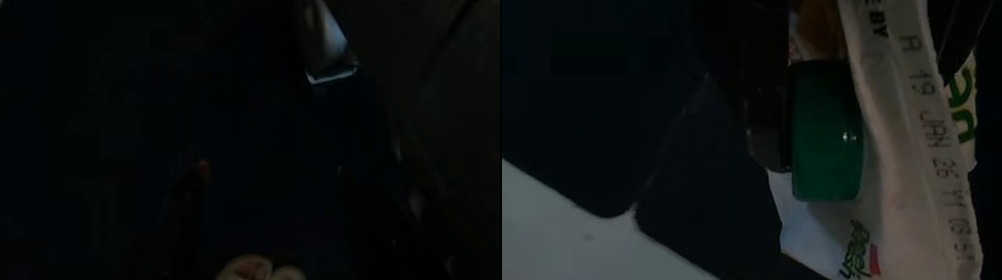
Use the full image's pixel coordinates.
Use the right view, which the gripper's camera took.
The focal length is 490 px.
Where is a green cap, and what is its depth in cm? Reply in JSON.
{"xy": [825, 146], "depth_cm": 8.0}
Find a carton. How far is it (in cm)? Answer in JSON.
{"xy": [891, 162], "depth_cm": 7.5}
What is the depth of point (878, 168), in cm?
7.7
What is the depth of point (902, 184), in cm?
7.6
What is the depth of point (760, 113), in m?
0.079
